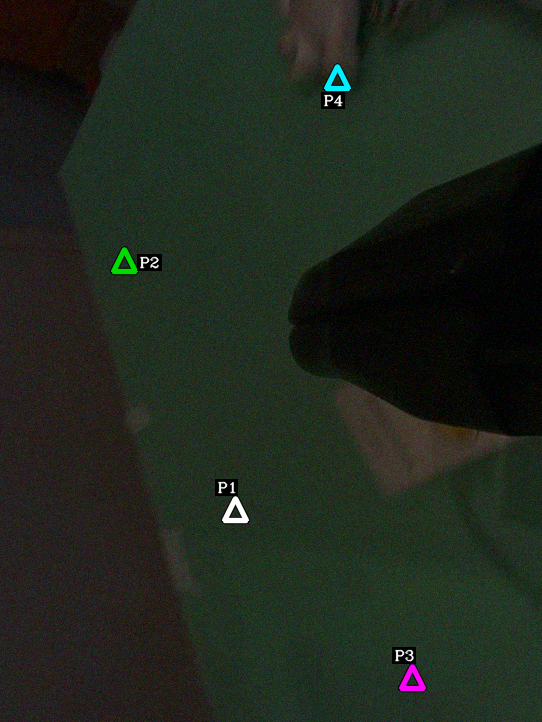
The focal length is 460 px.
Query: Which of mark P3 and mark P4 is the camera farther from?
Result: The farther one is mark P3.
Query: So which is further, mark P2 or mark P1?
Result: It would be mark P2.
